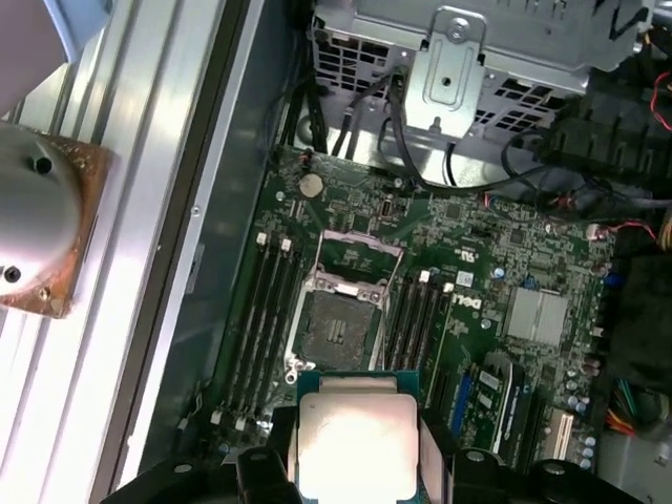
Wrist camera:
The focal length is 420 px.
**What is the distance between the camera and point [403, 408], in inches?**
I'd estimate 6 in.

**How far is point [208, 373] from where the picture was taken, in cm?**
About 34 cm from the camera.

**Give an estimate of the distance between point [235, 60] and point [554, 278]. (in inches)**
~12 in

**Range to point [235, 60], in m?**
Close to 0.21 m.

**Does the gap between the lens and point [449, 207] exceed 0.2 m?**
Yes

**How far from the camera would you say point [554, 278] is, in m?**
It's 0.35 m away.

